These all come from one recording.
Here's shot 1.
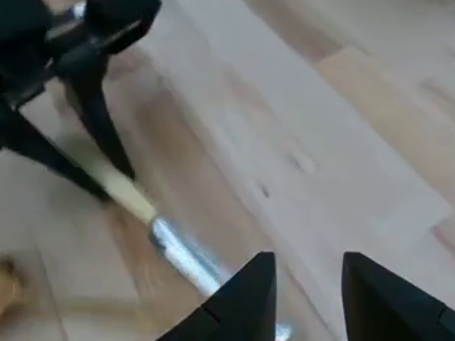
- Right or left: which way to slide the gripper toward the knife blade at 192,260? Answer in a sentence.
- To center on the knife blade at 192,260, the arm must translate left.
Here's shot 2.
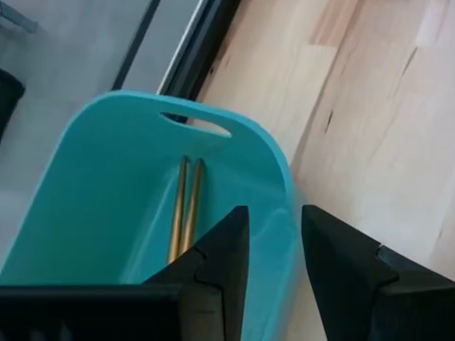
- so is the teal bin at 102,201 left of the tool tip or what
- Yes
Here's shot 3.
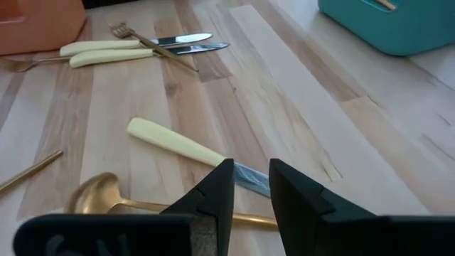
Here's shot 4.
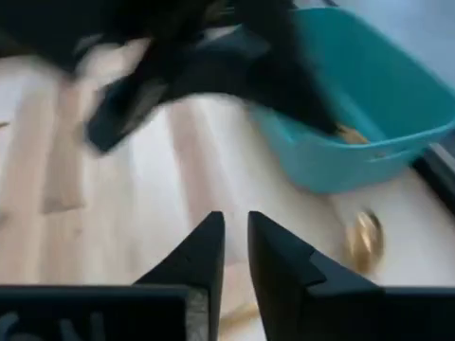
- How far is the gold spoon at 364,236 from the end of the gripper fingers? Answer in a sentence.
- The distance from the fingertips to the gold spoon at 364,236 is 19.5 cm.
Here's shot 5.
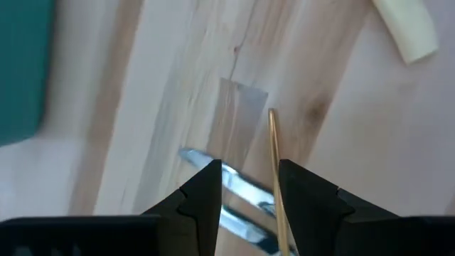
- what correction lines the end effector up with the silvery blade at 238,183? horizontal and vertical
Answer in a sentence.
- Centering the claw on the silvery blade at 238,183 means moving it 0.3 cm left and 4.8 cm down.
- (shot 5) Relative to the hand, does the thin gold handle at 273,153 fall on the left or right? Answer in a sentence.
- To center on the thin gold handle at 273,153, the arm must translate right.
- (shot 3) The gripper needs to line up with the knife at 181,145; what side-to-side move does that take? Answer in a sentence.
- Measured sideways from the fingers, the position of the knife at 181,145 is 5.7 cm left.
